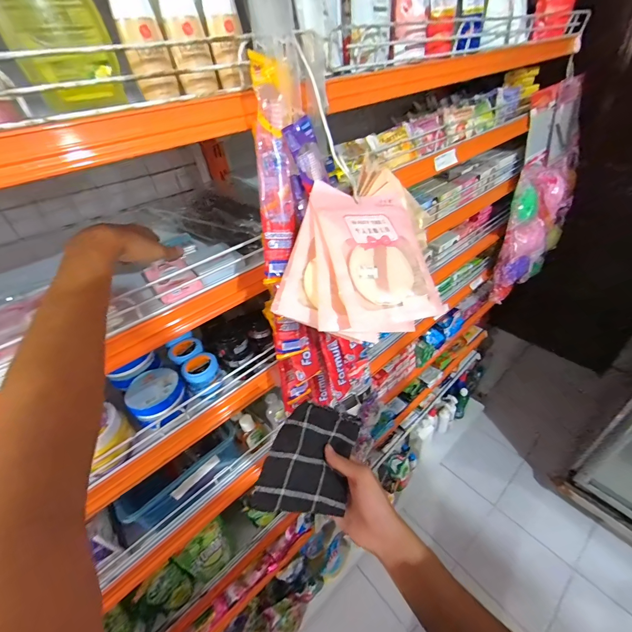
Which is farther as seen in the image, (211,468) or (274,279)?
(211,468)

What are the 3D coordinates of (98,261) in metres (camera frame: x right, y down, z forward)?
(-0.209, -0.052, 0.298)

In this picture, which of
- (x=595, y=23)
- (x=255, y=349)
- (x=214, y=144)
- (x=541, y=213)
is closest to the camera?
(x=255, y=349)

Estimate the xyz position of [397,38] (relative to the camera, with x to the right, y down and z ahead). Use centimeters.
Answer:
(12.1, -41.1, 45.8)

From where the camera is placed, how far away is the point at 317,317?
0.34 meters

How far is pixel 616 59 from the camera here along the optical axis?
1.35 m

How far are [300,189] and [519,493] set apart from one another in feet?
5.13

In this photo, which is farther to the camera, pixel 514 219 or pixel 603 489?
pixel 603 489

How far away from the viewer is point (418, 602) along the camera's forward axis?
1.162 feet

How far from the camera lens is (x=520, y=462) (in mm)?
1389

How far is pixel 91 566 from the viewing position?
0.19 meters

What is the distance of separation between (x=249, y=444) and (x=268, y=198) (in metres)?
0.48

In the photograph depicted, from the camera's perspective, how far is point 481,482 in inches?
53.18

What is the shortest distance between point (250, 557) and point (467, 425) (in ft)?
3.56

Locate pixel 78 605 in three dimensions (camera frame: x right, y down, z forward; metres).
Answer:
(-0.131, 0.160, 0.171)

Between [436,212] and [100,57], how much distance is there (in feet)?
2.07

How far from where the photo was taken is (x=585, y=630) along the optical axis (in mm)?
1004

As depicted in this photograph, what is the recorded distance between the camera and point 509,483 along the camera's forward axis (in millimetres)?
1336

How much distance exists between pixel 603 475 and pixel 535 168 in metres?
1.21

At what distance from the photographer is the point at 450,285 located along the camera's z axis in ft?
3.22

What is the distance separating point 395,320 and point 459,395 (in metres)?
1.30

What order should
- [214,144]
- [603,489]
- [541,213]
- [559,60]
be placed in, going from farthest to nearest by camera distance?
[603,489]
[541,213]
[559,60]
[214,144]

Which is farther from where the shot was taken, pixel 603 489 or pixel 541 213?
pixel 603 489
